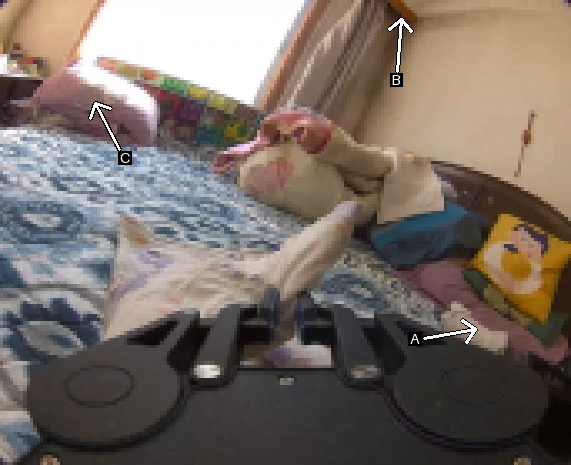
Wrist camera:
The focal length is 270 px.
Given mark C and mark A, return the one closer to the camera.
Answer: mark A
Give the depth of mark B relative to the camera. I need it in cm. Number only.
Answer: 165.6
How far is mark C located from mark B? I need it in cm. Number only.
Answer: 243.4
